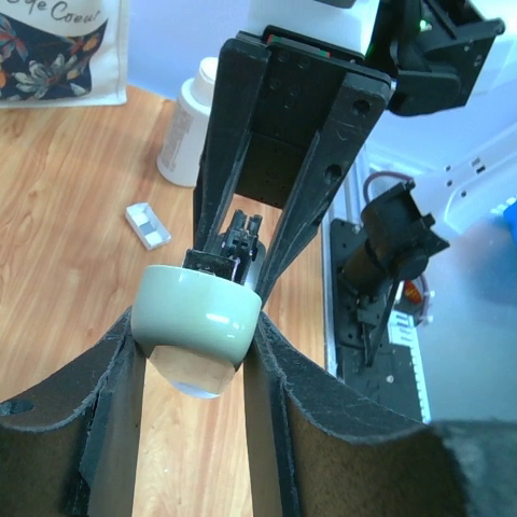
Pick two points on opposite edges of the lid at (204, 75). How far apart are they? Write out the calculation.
Physical size ≈ 5.0 cm
Edge pixels: (200, 103), (207, 57)
Size in the image = √((207 − 200)² + (103 − 57)²) = 47 px
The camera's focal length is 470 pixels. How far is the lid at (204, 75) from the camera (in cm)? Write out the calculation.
Depth = focal length × physical size / size in the image = 470 × 5.0 / 47 = 50.0 cm
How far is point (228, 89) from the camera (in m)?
0.218
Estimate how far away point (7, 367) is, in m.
0.418
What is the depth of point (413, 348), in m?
0.577
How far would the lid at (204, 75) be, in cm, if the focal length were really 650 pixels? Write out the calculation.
Depth = focal length × physical size / size in the image = 650 × 5.0 / 47 = 69.1 cm
